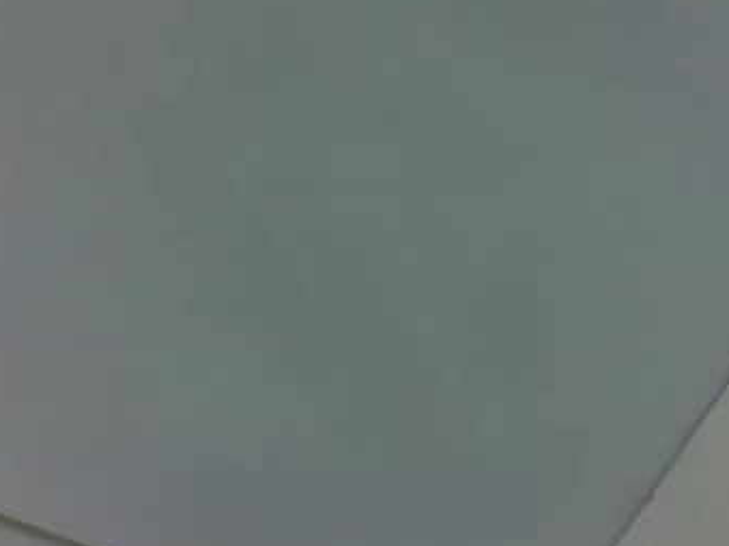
- Give me the depth of pixel (276, 471).
- 0.448 m.
- What's the depth to pixel (87, 147)?
- 0.399 m.
- Distance of pixel (407, 435) relative to pixel (110, 102)?
- 0.147 m.
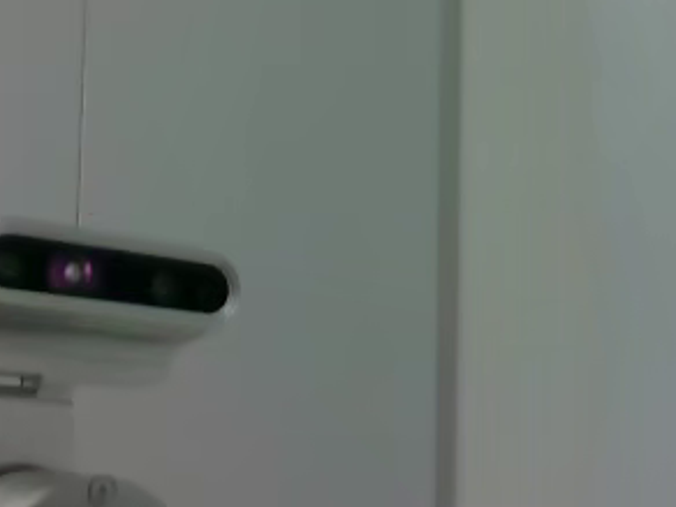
- Give me the depth of pixel (35, 204).
- 1.305 m.
- What's the depth to pixel (461, 31)?
- 1.323 m.
- Distance of pixel (234, 65) relative to pixel (461, 31)?
- 0.219 m.
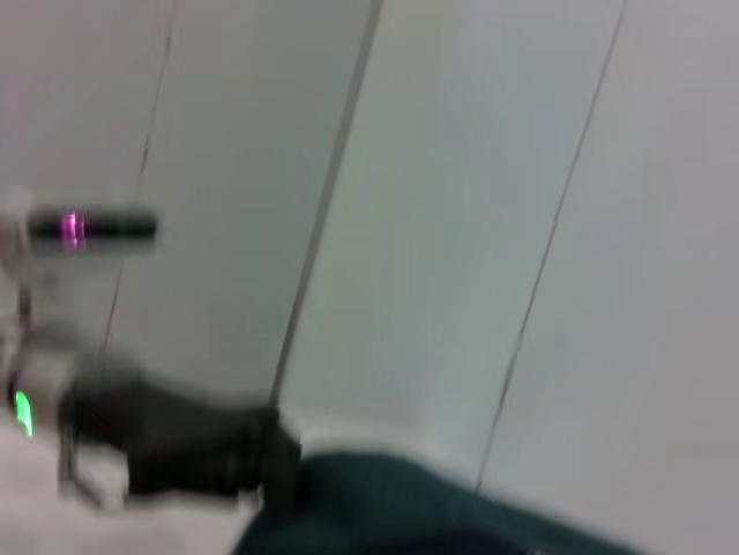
- Give me the depth of pixel (706, 345).
- 0.525 m.
- What's the depth to pixel (263, 417)?
- 0.362 m.
- Distance of pixel (713, 27) relative to pixel (592, 301)?
- 0.243 m.
